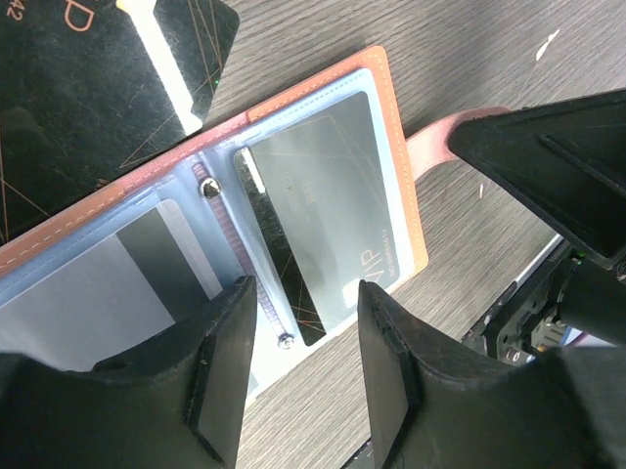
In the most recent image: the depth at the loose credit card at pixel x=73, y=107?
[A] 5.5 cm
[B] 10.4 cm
B
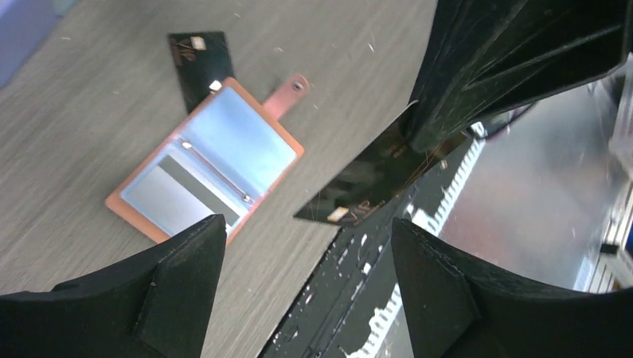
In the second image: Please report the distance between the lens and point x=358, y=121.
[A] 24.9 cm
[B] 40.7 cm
B
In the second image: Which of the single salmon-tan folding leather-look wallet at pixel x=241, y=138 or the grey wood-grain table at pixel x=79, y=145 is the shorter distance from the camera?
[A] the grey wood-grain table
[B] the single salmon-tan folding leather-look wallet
A
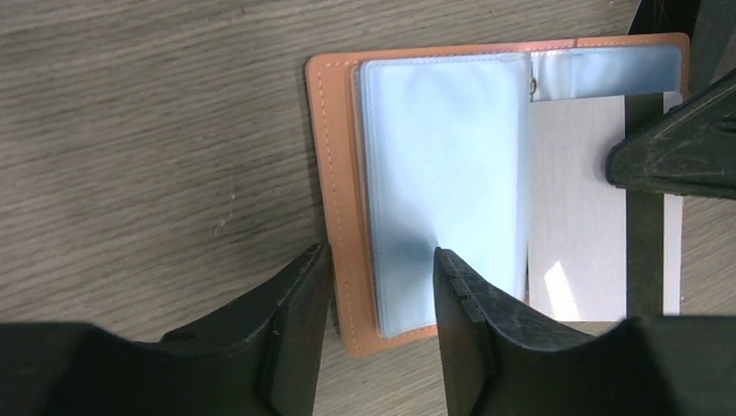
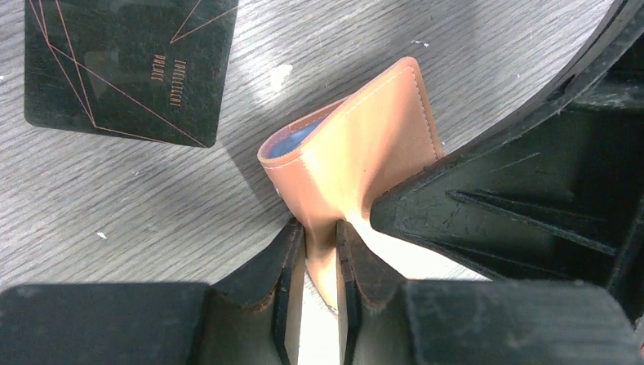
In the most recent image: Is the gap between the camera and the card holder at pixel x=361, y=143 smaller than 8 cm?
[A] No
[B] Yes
A
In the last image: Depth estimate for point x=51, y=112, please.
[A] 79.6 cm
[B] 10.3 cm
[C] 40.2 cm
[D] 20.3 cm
B
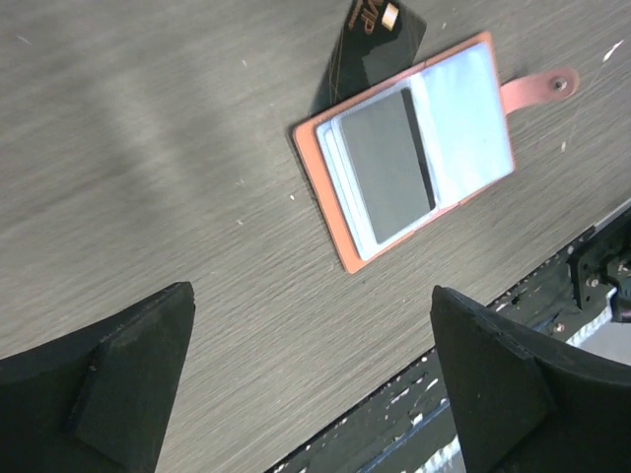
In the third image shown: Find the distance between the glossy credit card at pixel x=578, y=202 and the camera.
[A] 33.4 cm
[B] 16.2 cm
B
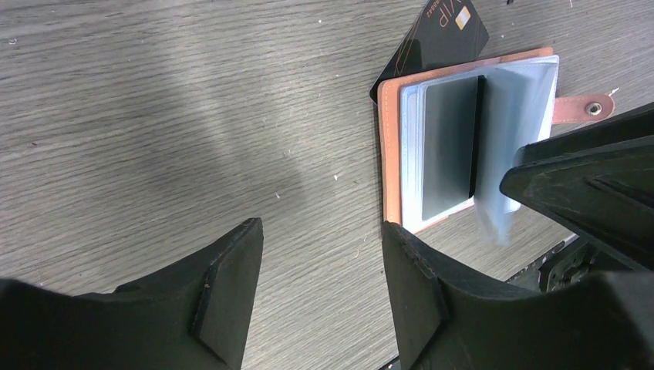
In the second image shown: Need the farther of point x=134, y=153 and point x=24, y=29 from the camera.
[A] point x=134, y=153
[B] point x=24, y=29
A
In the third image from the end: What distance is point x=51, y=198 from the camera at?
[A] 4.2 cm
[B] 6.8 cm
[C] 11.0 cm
C
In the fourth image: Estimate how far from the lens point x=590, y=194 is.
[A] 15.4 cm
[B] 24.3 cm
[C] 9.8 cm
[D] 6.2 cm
C
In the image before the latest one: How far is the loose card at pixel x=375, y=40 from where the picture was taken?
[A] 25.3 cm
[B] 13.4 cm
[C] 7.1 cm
A
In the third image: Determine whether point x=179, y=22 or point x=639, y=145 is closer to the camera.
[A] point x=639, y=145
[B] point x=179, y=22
B
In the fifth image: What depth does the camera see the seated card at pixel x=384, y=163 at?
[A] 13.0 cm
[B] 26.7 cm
B
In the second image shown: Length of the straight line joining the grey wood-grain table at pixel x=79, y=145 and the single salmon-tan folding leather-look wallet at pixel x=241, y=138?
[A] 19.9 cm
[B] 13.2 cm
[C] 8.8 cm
B
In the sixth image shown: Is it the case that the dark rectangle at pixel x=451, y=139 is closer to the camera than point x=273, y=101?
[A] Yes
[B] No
B
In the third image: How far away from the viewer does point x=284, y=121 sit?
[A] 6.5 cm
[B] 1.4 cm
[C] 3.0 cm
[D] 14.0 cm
D
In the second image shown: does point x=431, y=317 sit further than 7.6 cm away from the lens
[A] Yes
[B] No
A
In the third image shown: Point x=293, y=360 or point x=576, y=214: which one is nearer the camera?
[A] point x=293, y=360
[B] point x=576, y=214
A
